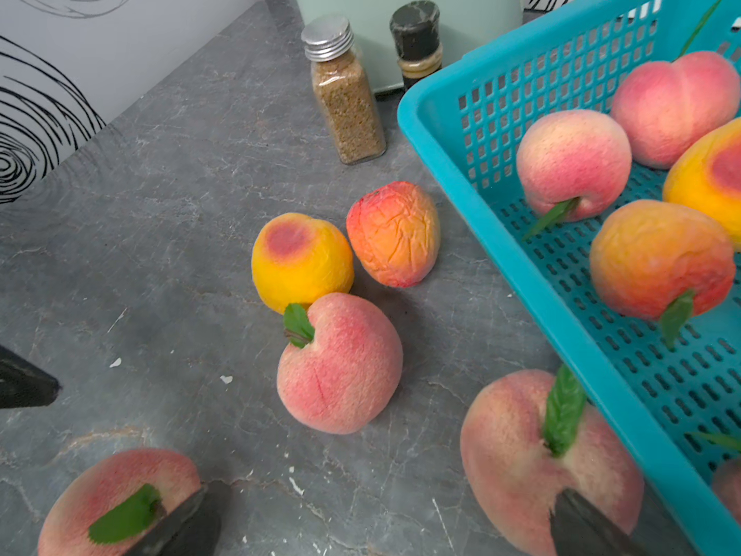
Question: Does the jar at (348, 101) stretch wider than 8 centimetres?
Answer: No

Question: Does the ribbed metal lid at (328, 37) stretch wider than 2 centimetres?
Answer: Yes

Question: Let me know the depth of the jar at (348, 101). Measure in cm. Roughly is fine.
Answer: 31 centimetres

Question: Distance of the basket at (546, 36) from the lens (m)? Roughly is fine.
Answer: 0.24 metres

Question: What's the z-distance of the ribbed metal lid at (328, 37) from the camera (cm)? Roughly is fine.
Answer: 28 centimetres

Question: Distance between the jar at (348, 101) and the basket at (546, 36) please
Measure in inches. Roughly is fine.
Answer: 6 inches

